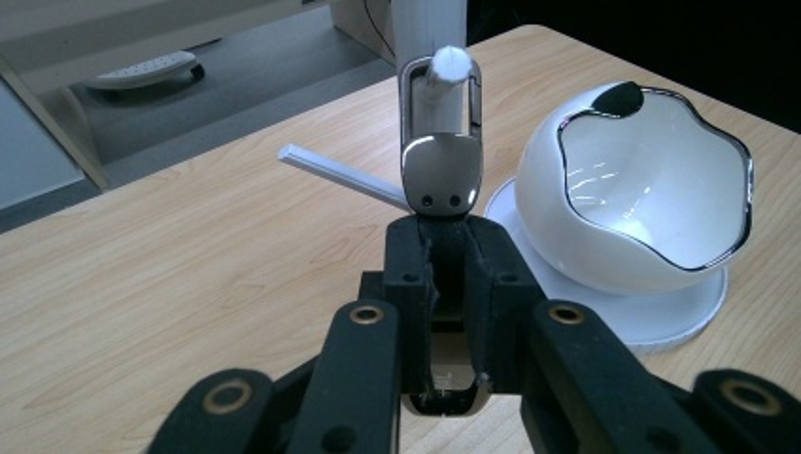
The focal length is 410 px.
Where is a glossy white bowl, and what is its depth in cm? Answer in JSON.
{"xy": [635, 184], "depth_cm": 29.6}
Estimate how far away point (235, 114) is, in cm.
151.8
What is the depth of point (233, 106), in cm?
155.6
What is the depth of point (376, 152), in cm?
40.0
